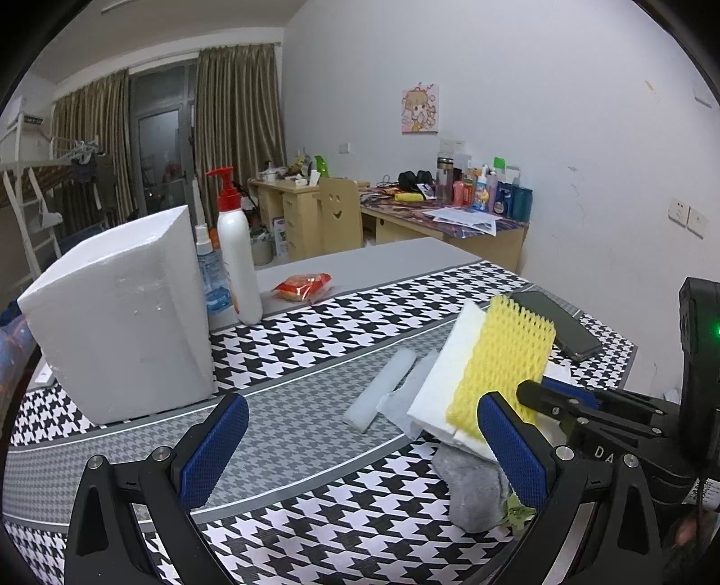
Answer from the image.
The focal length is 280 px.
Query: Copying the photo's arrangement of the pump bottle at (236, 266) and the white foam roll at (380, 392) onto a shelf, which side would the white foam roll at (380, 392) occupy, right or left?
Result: Right
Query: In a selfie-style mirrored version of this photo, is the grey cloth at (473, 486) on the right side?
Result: No
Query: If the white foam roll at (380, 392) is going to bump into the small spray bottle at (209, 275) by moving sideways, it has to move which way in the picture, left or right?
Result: Left
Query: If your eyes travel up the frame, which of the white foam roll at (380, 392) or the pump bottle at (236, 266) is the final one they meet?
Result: The pump bottle
